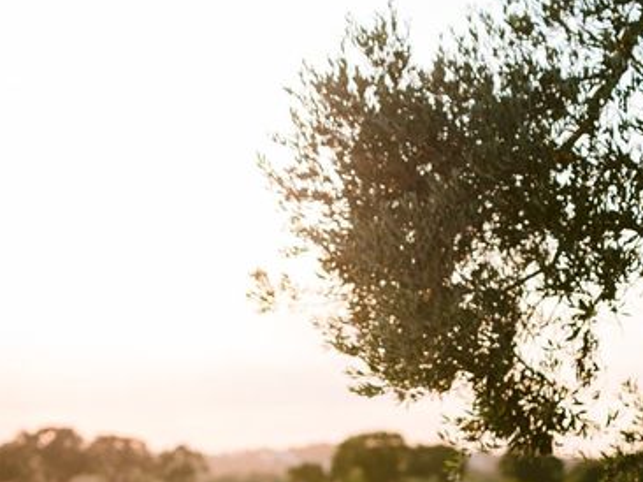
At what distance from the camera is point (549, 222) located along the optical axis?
11.9m

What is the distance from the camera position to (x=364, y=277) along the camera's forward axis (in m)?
11.8

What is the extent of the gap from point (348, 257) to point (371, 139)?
1.34 meters

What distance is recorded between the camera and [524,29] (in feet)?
42.5

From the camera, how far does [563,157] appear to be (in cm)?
1197

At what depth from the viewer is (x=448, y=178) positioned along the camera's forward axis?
39.4ft

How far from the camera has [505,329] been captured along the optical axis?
11.8 meters

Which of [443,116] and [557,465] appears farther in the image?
[557,465]

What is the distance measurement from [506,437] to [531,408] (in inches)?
15.9

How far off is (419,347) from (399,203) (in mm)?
1475

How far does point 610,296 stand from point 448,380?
184 centimetres

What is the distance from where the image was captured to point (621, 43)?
495 inches

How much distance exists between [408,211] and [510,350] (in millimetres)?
1711

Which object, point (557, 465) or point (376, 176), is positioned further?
point (557, 465)

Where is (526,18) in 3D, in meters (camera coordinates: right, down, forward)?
(2.26, -2.46, 12.99)

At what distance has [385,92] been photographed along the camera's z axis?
41.0 feet

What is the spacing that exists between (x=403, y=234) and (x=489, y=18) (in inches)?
118

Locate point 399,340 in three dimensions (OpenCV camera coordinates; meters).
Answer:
(0.75, 0.95, 11.38)

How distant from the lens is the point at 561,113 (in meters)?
12.3

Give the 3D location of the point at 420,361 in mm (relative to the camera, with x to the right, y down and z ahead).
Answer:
(955, 1159, 11503)
